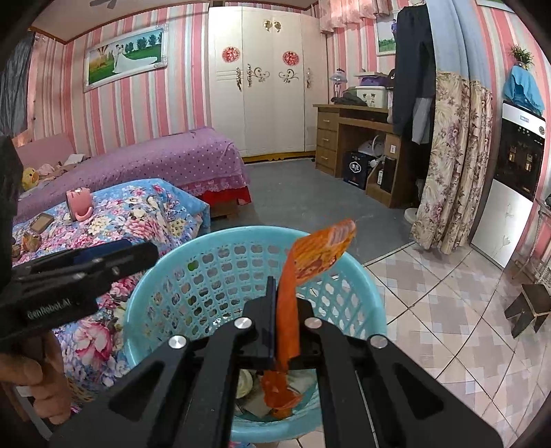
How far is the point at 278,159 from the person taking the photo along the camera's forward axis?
104.79 inches

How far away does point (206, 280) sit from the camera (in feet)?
0.905

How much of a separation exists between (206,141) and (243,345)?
1273mm

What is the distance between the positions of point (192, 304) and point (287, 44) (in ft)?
9.580

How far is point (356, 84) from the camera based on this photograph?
1.878m

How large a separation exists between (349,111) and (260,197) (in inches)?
44.96

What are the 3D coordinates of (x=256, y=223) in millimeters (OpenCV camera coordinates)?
(-122, -15, 1298)

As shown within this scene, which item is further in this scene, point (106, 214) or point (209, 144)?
point (209, 144)

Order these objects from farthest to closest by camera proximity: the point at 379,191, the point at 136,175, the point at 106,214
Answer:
the point at 379,191
the point at 136,175
the point at 106,214

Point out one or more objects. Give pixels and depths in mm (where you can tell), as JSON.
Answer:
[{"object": "water dispenser", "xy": [517, 179]}, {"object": "orange snack wrapper", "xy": [320, 255], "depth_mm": 127}, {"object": "pink cup", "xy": [80, 204]}, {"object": "small stool", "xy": [530, 307]}, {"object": "wooden desk", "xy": [348, 138], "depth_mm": 1831}, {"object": "basket", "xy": [365, 310], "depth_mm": 181}]

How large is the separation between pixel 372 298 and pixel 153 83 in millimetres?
3239

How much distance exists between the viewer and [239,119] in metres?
2.235

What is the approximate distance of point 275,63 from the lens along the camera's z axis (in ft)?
6.637

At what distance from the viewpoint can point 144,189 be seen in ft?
1.490

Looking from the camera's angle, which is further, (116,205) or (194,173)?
(194,173)

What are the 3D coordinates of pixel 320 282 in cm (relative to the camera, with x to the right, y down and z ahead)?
(5.8, 7.4, 26.8)

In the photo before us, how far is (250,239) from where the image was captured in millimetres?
286

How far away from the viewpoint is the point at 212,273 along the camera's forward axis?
11.11 inches
